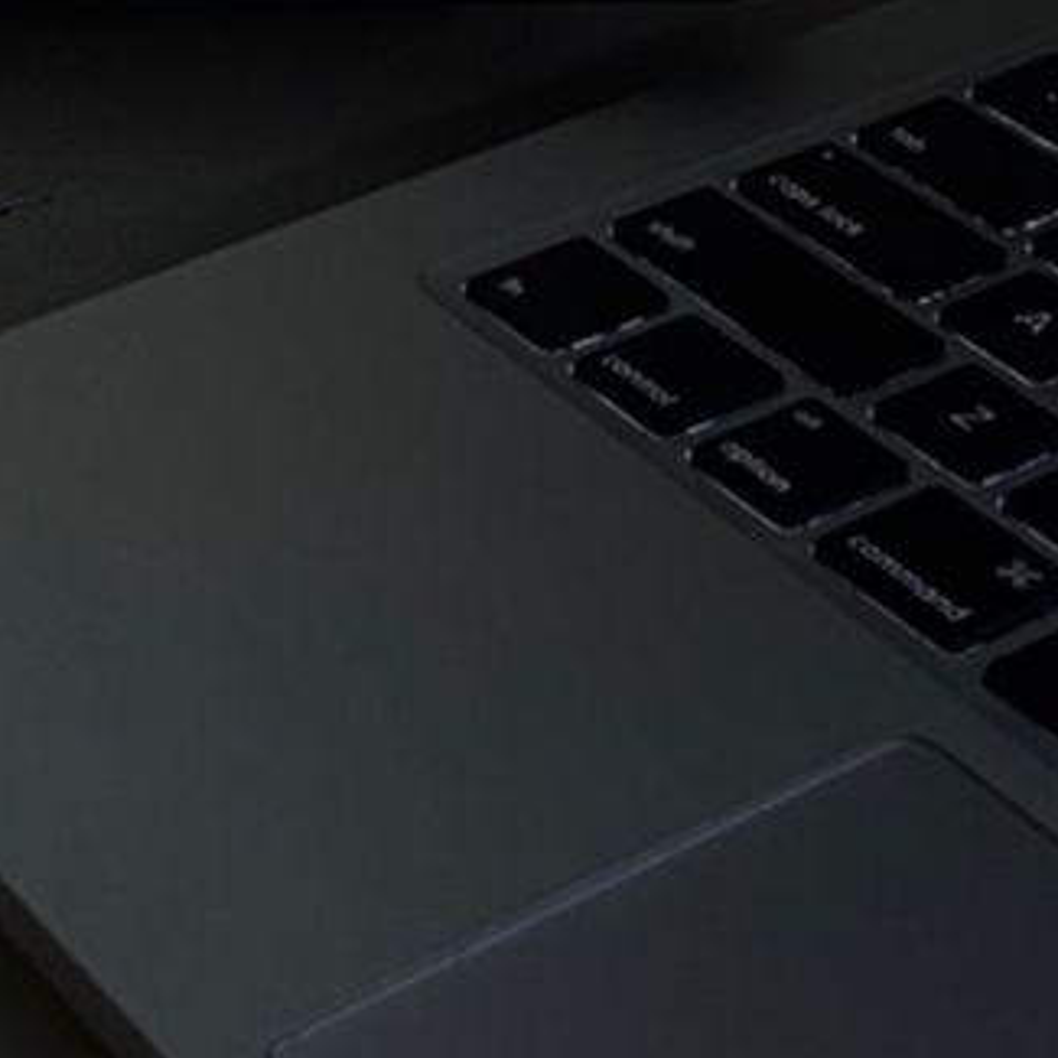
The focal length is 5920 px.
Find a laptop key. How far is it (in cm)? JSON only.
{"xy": [779, 291], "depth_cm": 60.7}
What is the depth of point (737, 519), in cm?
57.6
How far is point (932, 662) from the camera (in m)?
0.558
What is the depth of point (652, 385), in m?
0.597
